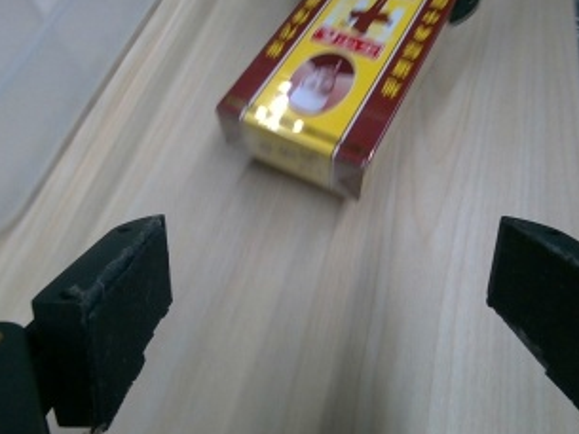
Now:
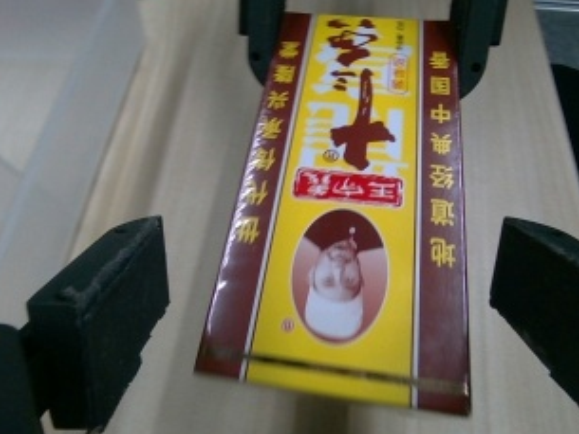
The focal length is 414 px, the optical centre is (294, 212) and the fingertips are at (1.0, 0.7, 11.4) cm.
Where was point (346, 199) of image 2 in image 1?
[343, 48]
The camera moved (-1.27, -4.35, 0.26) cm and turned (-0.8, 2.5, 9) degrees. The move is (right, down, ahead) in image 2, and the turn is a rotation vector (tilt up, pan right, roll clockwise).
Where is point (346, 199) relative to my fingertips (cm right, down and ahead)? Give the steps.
In image 1: (343, 48)
Lens distortion: small
With the camera's turn undone = (343, 48) rotated by (0.8, -2.5, -9) degrees = (298, 38)
Disparity in y = 38 - 199 = -161 px
Pixels from centre = 38 - 212 = -174 px
Depth = (focal length · move down - pixels from centre · move ahead) / disparity = (414 · (-4.35) - (-174) · 0.26) / (-161) = (-1800.9 - (-45.24)) / (-161) = -1755.66 / (-161) = 10.9 cm
Right of the camera = (x - centre x) · depth / focal length = (346 - 294) · 10.9 / 414 = 1.4 cm
Down from the camera = (y - centre y) · depth / focal length = (199 - 212) · 10.9 / 414 = -0.3 cm
From the fingertips = (right, down, depth) - fingertips = (1.4, -0.3, 10.9) - (1.0, 0.7, 11.4) = (0.4, -1.0, -0.5) cm
Between the fingers? maybe
